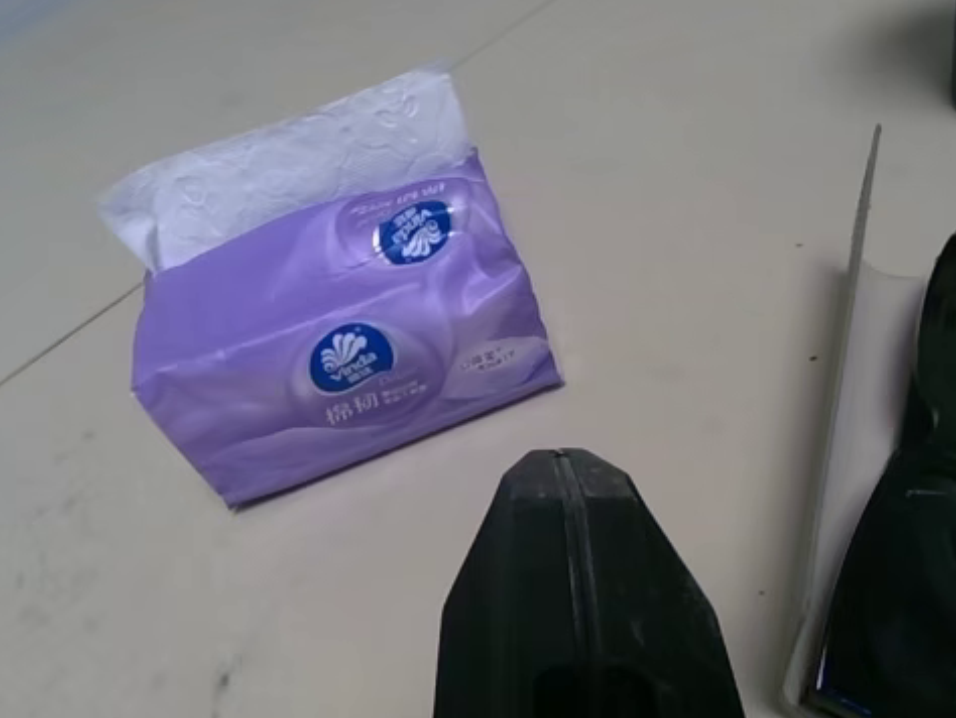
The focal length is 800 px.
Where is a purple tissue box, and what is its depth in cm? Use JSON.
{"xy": [360, 325], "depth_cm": 22.3}
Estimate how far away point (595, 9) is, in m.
0.441
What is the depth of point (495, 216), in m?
0.224
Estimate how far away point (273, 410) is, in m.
0.235
